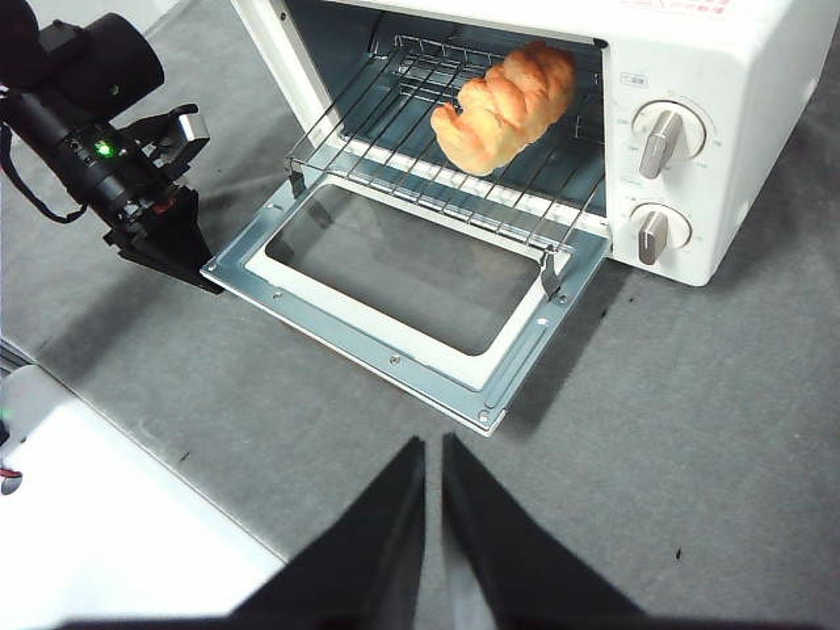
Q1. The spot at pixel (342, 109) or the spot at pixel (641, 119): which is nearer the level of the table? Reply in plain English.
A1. The spot at pixel (342, 109) is lower.

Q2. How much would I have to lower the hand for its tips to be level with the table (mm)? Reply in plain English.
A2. I'd estimate 267 millimetres.

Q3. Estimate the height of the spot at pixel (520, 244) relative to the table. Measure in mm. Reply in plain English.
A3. Its height is 33 millimetres.

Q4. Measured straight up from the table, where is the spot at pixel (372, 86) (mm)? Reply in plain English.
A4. Its height is 49 millimetres.

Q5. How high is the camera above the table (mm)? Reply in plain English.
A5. The camera is at 383 millimetres.

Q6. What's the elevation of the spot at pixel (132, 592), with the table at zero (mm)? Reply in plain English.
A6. Its height is 0 millimetres.

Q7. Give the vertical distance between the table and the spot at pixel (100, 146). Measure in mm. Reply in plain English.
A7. It's 158 millimetres up.

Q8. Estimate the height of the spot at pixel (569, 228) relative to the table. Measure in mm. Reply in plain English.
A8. Its height is 45 millimetres.

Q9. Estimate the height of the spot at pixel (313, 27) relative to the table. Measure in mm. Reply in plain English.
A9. Its height is 136 millimetres.

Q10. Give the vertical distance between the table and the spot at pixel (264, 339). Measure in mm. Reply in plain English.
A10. It's 0 millimetres up.

